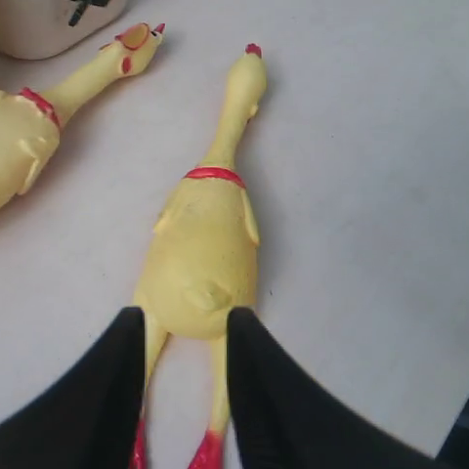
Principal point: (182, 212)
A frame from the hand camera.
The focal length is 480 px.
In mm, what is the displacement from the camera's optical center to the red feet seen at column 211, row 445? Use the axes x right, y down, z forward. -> (19, 156, 325)
